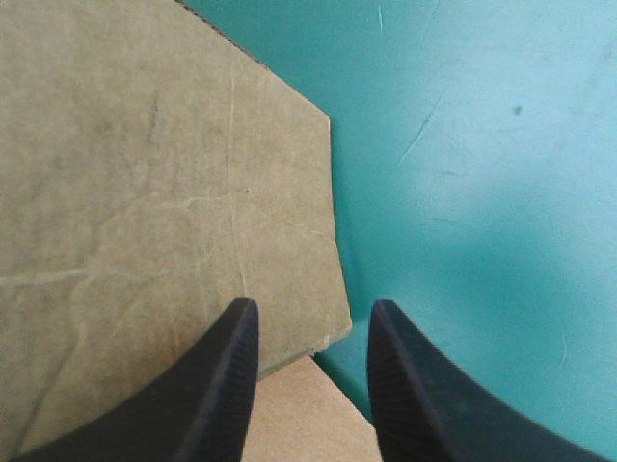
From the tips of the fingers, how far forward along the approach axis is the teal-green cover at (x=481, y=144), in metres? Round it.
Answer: 0.10
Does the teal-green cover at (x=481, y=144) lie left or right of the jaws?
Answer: right
